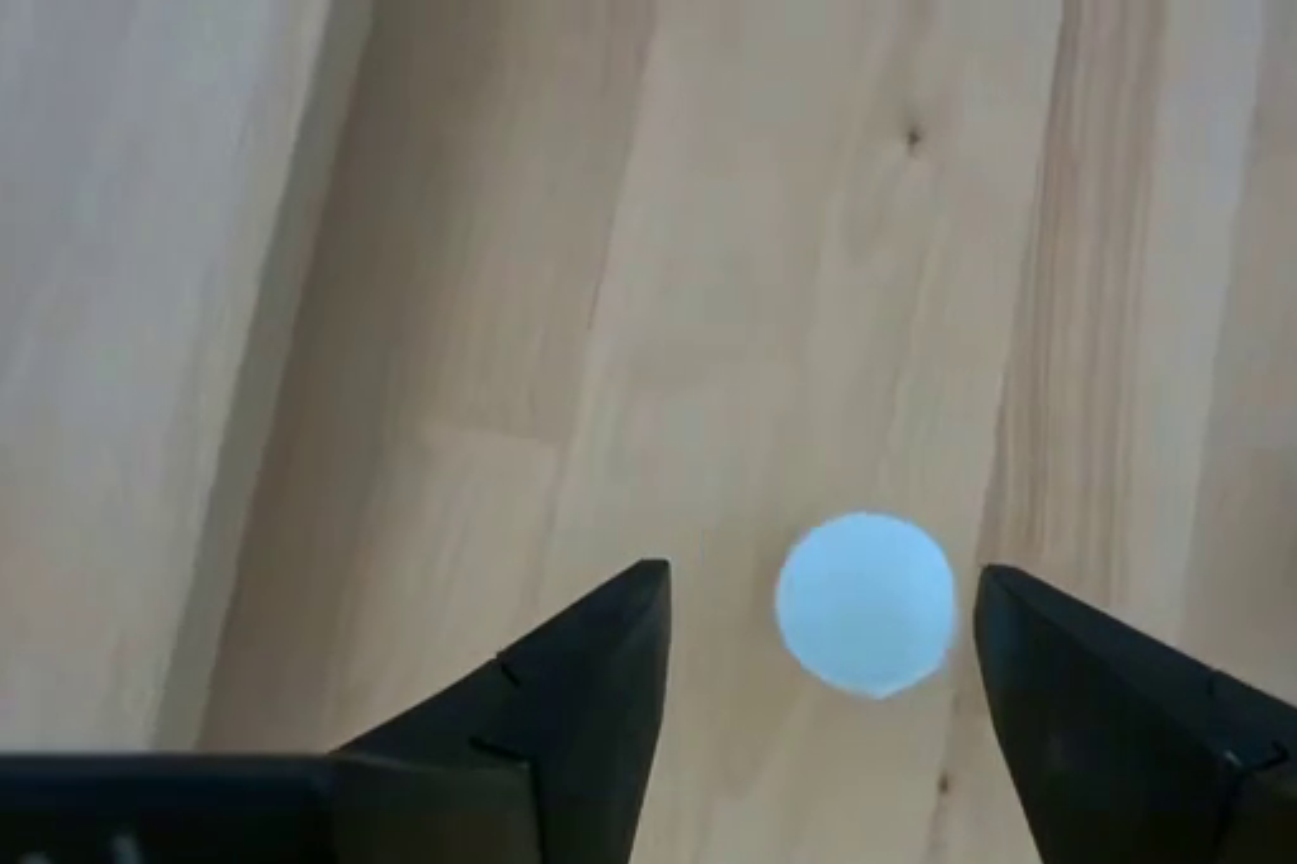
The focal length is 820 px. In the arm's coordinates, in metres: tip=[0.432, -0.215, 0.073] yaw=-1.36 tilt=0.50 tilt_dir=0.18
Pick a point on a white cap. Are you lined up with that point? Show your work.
White cap: at (865, 578)
Spot straight below the gripper: (819, 604)
Gap right in the image ≈ 0.007 m
Gap up in the image ≈ 0.004 m
Image right, in the arm's axes = (cos(yaw), sin(yaw)) = (cos(-1.36), sin(-1.36)) = (0.209, -0.978)
Image up, in the arm's axes = (-sin(yaw), cos(yaw)) = (0.978, 0.209)
Move = gap right × image right + gap up × image up = 0.007 × (0.209, -0.978) + 0.004 × (0.978, 0.209) = (0.005, -0.006) m
New position = tip + move = (0.432, -0.215) + (0.005, -0.006) = (0.437, -0.221) m
Length of the move = √(0.005² + (-0.006)²) = 0.008 m
Lined up (within 0.02 m)? 0.008 < 0.02, so yes
